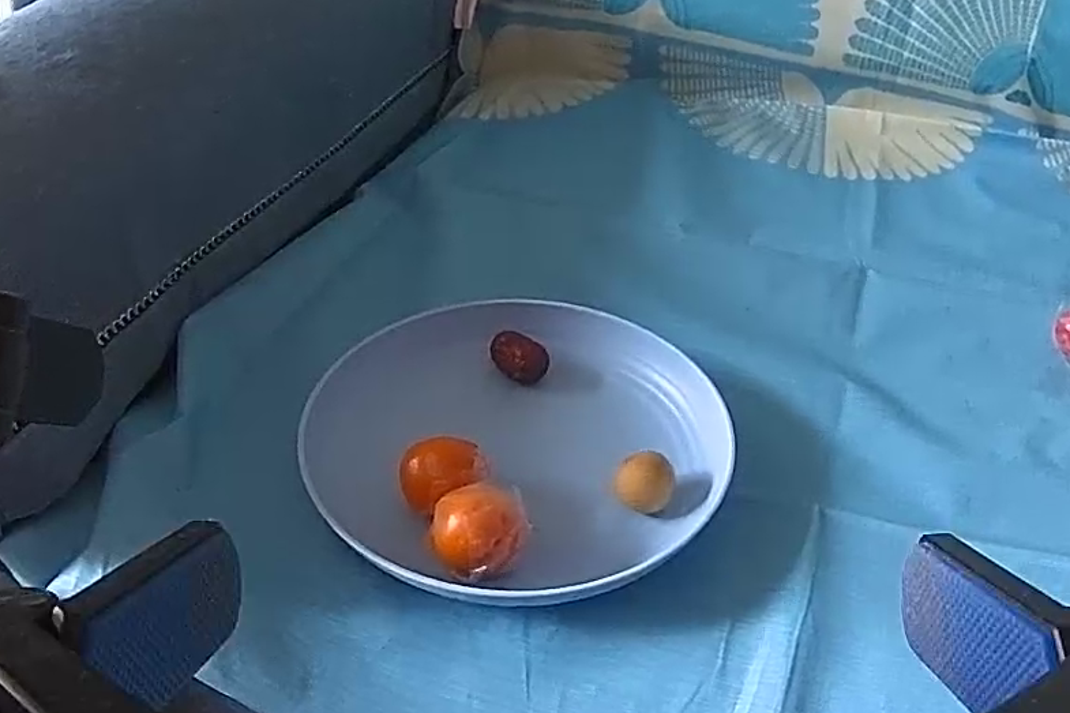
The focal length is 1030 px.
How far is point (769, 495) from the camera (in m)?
0.456
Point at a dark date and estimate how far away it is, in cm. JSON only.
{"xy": [517, 357], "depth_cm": 50.5}
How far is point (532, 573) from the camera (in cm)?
40.4
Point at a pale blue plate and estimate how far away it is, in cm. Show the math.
Position in the image: (365, 435)
Opposite edges: (297, 453), (735, 453)
Apparent span = 735 − 297 = 438 px
Real span ≈ 19.3 cm
Distance = focal length × real span / apparent span = 1030 × 19.3 / 438 = 45.4 cm
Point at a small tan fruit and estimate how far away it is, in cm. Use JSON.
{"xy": [642, 480], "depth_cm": 43.3}
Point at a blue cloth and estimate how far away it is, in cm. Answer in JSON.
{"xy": [720, 693], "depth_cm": 36.7}
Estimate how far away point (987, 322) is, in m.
0.566
